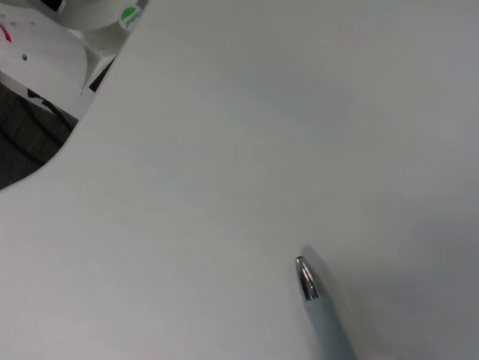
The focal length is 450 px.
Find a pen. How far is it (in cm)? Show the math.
Pixel: (334, 345)
Edge pixels: (309, 315), (333, 305)
Size in pixels = sqrt((333 - 309)^2 + (315 - 305)^2) = 26 px
Physical size ≈ 1.1 cm
Depth = focal length * physical size / size in pixels = 450 * 1.1 / 26 = 19.0 cm
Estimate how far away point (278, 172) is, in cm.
18.5
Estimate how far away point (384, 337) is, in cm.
18.2
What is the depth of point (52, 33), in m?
0.669
